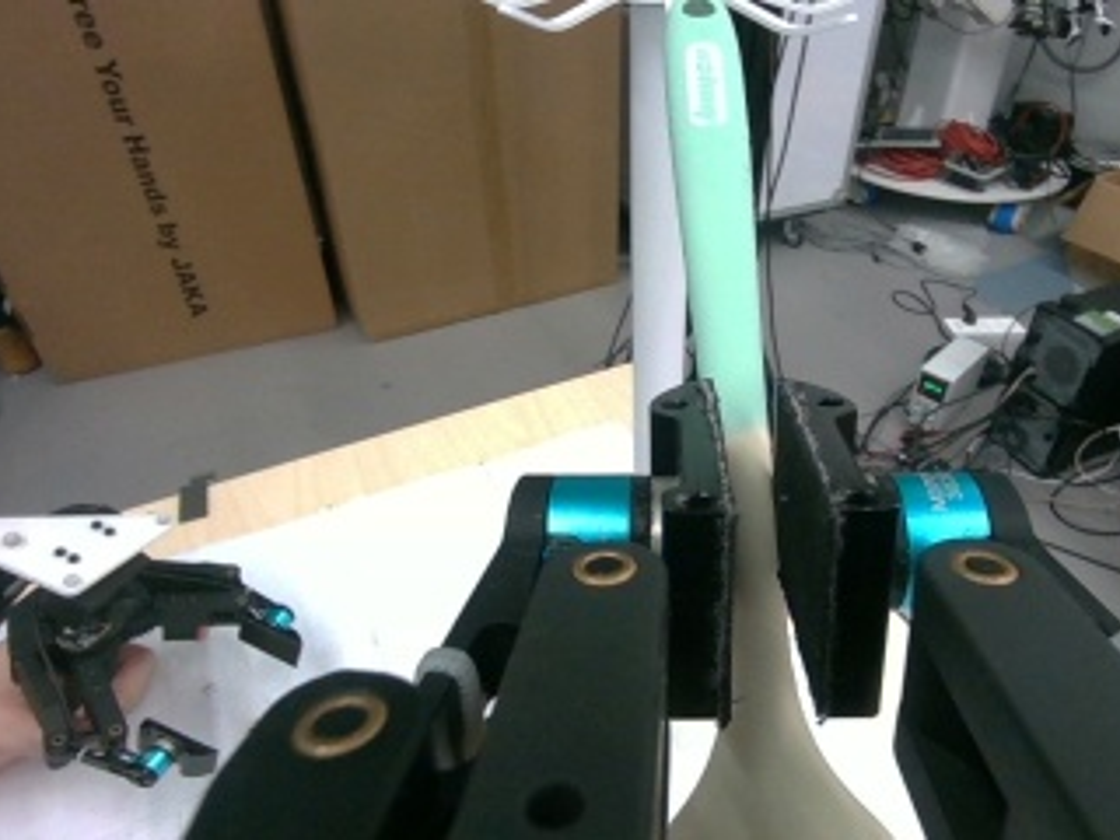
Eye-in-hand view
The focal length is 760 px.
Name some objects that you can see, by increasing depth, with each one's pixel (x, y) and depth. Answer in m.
- black computer tower: [1037, 432]; 1.627 m
- white power adapter: [946, 383]; 1.674 m
- small cardboard box: [467, 155]; 1.786 m
- white round table: [939, 190]; 2.659 m

